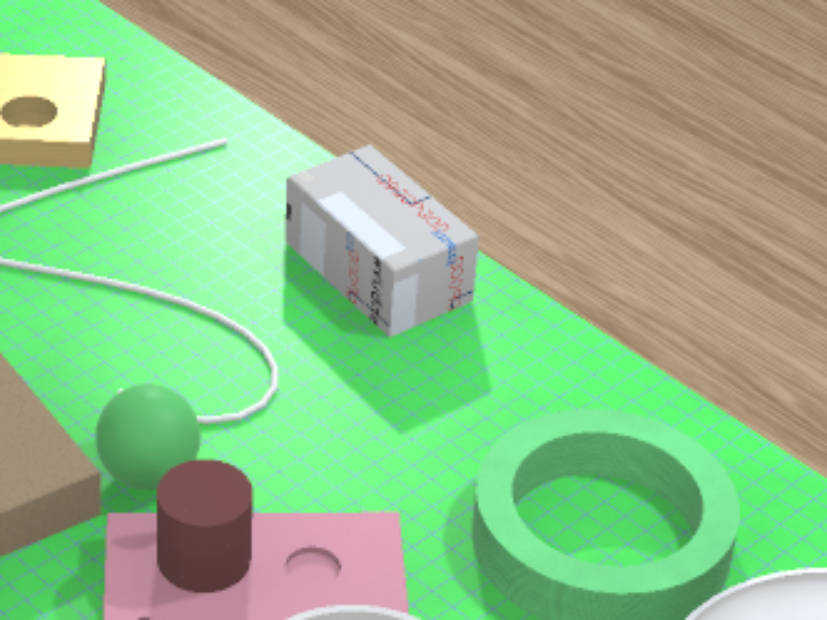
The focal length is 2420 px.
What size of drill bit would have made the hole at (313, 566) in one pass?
About 2.2 cm
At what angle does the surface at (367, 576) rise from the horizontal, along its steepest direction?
About 0 degrees
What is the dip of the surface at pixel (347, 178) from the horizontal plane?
About 0 degrees
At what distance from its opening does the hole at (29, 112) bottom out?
About 1.0 cm
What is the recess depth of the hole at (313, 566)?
About 0.3 cm
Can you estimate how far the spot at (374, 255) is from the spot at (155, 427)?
About 14.6 cm
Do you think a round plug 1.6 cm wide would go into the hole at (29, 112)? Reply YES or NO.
YES
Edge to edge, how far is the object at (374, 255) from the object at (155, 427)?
About 11.5 cm
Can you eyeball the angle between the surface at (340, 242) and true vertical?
About 1 degree
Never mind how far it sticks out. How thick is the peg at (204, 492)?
About 3.7 cm
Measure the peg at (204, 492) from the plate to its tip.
About 3.6 cm
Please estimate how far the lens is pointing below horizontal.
About 40 degrees
